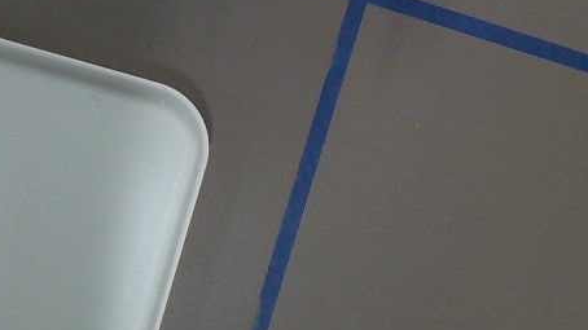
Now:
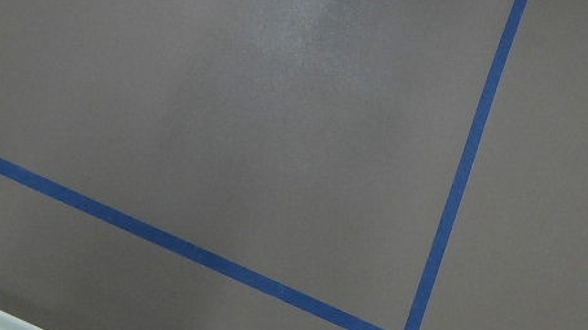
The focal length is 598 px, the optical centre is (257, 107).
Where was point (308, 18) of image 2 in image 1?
out of view
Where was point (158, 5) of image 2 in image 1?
out of view
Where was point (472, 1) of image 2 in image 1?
out of view
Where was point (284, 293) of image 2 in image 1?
out of view
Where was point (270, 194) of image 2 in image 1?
out of view
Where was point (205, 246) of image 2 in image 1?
out of view
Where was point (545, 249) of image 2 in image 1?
out of view
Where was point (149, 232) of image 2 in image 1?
out of view
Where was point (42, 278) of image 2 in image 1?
out of view
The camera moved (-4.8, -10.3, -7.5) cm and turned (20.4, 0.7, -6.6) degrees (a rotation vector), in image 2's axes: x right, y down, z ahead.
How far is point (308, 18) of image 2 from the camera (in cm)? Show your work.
Same point in image 1: out of view, so can't triangulate
Depth ≈ 46.6 cm
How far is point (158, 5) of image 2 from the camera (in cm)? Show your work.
Same point in image 1: out of view, so can't triangulate
Depth ≈ 45.4 cm
